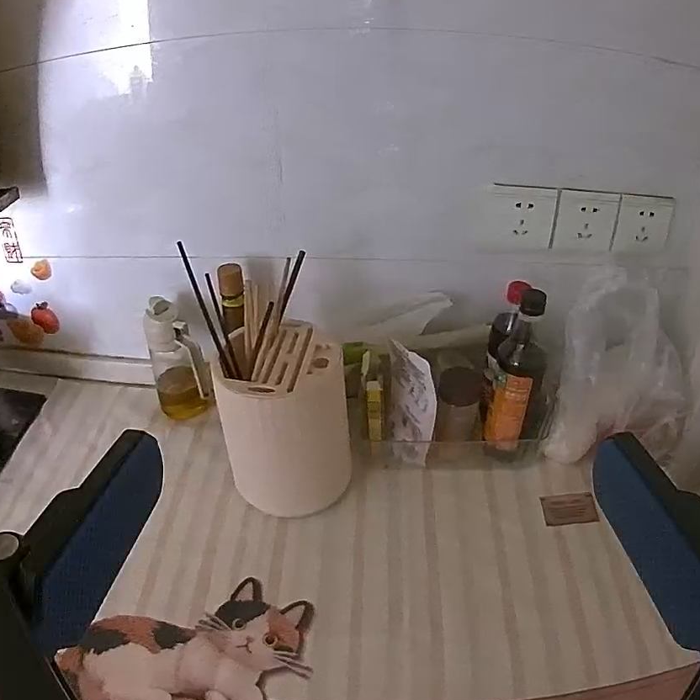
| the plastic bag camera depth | 59.0 cm |
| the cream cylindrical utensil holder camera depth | 52.6 cm |
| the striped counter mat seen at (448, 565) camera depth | 53.2 cm |
